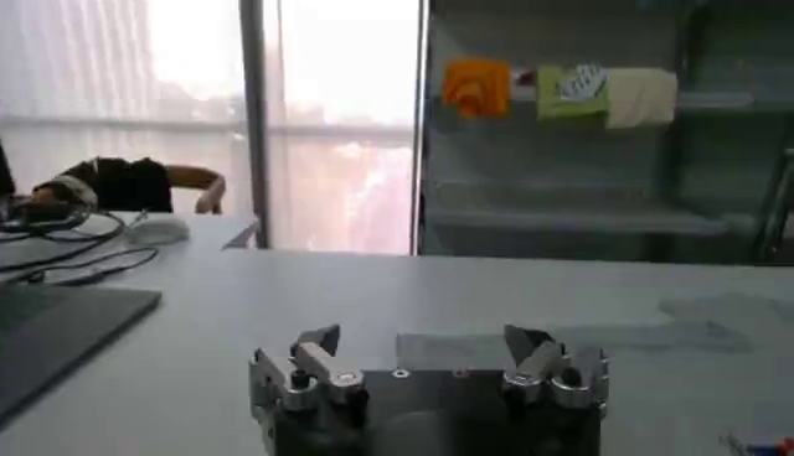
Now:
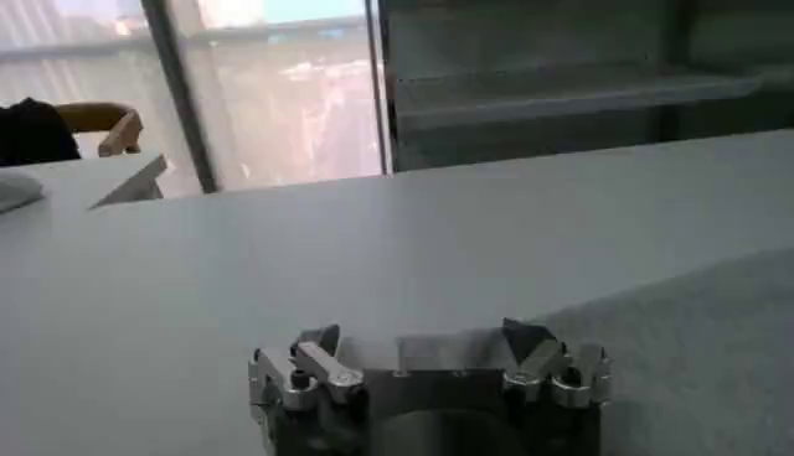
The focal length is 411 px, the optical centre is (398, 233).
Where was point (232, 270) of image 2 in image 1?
[315, 296]
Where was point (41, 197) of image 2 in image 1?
[187, 237]
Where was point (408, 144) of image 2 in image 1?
[433, 234]
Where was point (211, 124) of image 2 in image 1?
[275, 194]
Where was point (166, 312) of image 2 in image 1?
[281, 311]
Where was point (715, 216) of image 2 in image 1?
[603, 308]
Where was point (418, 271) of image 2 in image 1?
[420, 311]
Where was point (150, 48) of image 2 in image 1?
[243, 131]
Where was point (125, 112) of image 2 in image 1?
[217, 176]
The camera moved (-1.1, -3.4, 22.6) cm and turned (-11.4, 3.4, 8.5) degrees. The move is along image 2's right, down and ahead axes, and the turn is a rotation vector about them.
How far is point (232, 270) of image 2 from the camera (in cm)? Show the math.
Same point in image 1: (315, 296)
Lens distortion: small
Without the rotation = (315, 296) rotated by (11.4, -3.4, -8.5) degrees = (295, 228)
Parallax in x = 295 - 232 = 63 px
Pixels from centre = 295 - 398 = -103 px
Depth = (focal length * move right - pixels from centre * move ahead) / parallax = (411 * (-1.1) - (-103) * 22.6) / 63 = (-452.1 - (-2327.8)) / 63 = 1875.7 / 63 = 29.8 cm
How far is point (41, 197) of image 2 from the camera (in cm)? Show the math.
Same point in image 1: (187, 237)
Lens distortion: small
Without the rotation = (187, 237) rotated by (11.4, -3.4, -8.5) degrees = (150, 188)
Parallax in x = 150 - 41 = 109 px
Pixels from centre = 150 - 398 = -248 px
Depth = (focal length * move right - pixels from centre * move ahead) / parallax = (411 * (-1.1) - (-248) * 22.6) / 109 = (-452.1 - (-5604.8)) / 109 = 5152.7 / 109 = 47.3 cm
